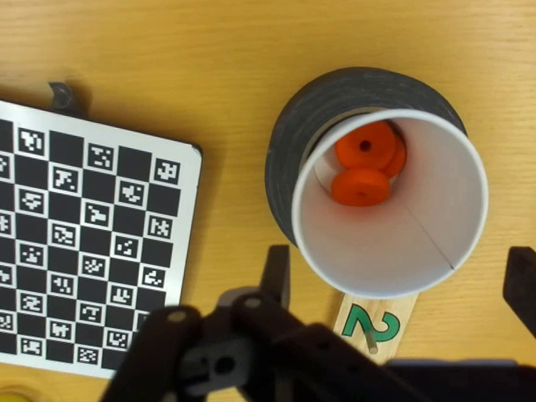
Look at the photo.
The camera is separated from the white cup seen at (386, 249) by 24 cm.
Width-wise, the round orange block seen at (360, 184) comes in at 4 cm.
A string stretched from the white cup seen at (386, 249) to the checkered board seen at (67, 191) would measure 20 cm.
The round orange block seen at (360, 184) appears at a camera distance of 27 cm.
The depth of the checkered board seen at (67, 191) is 27 cm.
